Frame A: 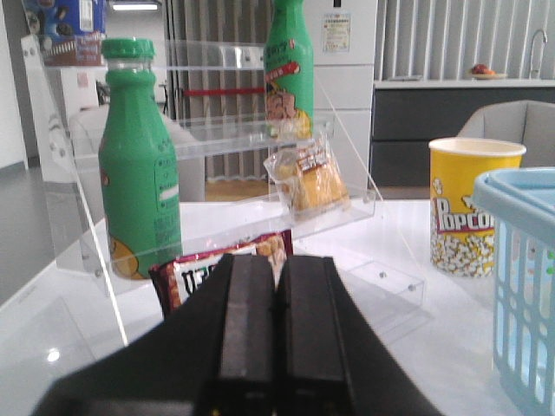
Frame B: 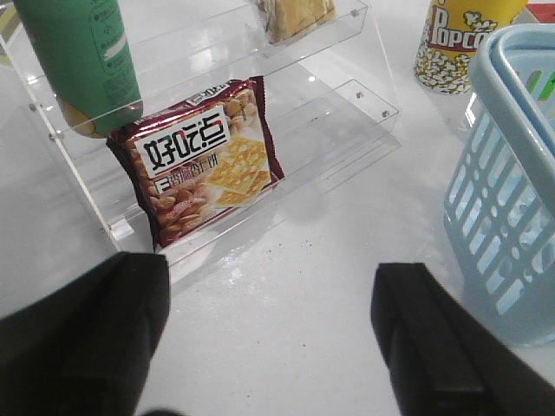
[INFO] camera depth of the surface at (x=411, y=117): 54.7 centimeters
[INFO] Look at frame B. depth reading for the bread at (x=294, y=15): 42.9 centimeters
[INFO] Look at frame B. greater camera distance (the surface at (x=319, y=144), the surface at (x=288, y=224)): the surface at (x=319, y=144)
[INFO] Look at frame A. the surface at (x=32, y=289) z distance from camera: 57.3 centimeters
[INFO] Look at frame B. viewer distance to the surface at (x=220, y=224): 43.1 centimeters
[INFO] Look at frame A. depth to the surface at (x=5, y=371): 41.5 centimeters
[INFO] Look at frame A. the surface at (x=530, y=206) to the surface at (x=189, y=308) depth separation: 21.2 centimeters
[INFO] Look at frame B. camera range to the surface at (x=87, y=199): 44.4 centimeters
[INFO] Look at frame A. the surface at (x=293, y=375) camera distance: 7.0 centimeters
